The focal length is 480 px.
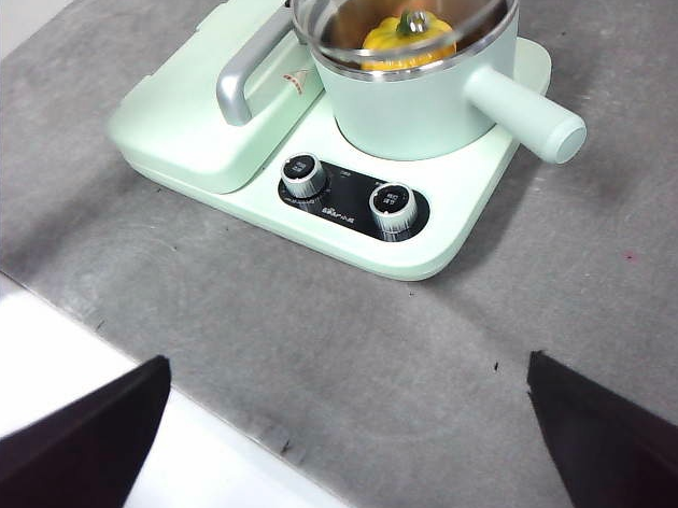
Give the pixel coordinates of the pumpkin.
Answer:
[406, 37]

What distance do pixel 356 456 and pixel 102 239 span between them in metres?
0.347

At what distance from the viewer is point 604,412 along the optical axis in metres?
0.089

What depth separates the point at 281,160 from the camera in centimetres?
42.5

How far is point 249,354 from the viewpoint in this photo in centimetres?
39.5

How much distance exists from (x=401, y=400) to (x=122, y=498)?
26.2 centimetres

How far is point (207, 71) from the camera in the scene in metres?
0.470

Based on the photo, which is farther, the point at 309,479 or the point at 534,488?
the point at 309,479

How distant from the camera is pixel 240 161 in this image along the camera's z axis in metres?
0.405

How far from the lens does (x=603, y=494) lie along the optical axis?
0.299ft

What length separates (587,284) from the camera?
1.162 ft

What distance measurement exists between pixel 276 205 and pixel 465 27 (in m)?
0.191

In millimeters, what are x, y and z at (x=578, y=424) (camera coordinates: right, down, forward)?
(48, 35, 98)

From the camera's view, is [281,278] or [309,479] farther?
[281,278]

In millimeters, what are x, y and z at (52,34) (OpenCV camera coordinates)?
(-460, -352, 789)

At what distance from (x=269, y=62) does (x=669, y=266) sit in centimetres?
35.6

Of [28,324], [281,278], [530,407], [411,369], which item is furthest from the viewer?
[28,324]

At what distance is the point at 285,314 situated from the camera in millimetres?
406
